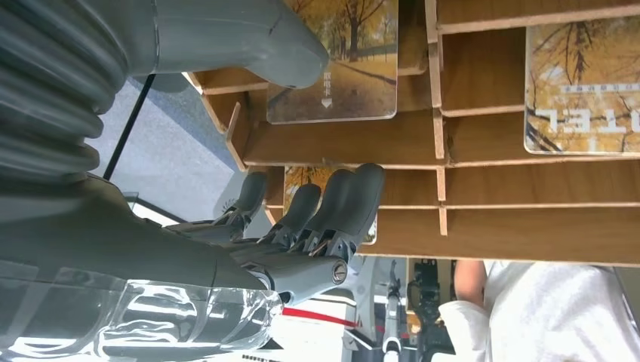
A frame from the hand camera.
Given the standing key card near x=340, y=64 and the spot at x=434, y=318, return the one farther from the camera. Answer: The spot at x=434, y=318
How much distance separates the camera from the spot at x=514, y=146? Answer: 14.2 centimeters
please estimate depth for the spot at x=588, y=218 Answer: 16.2 centimeters
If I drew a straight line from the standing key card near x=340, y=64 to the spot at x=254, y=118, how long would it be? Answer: 7.3 centimeters
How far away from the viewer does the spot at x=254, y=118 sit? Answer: 18.8 centimeters
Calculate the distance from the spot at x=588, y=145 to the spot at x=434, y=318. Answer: 202.6 centimeters
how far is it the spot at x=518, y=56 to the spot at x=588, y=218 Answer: 9.3 centimeters
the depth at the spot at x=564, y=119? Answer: 11.5 centimeters
